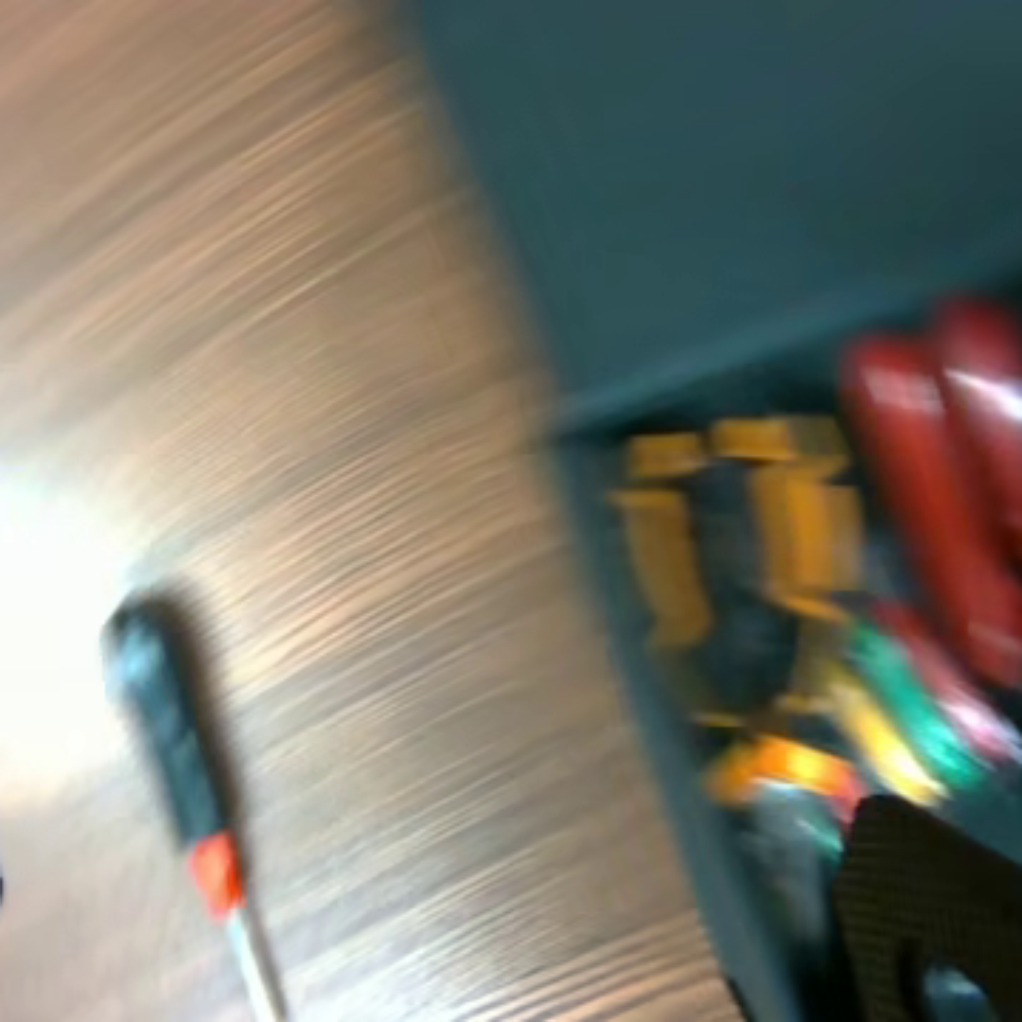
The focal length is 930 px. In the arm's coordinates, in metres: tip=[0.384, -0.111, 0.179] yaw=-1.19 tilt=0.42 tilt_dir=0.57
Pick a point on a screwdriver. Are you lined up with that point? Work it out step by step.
Screwdriver: at (149, 668)
Where the gripper would land: (470, 600)
Offset right in the image ~ -0.094 m
Offset up in the image ~ -0.019 m
Image right, in the arm's axes = (cos(yaw), sin(yaw)) = (cos(-1.19), sin(-1.19)) = (0.372, -0.928)
Image up, in the arm's axes = (-sin(yaw), cos(yaw)) = (0.928, 0.372)
Move = offset right * image right + offset up * image up = -0.094 * (0.372, -0.928) + (-0.019) * (0.928, 0.372) = (-0.053, 0.080) m
Goal = tip + move = (0.384, -0.111) + (-0.053, 0.080) = (0.331, -0.031) m
Length of the move = sqrt((-0.053)**2 + 0.080**2) = 0.096 m
Lined up (within 0.02 m)? 0.096 >= 0.02, so no
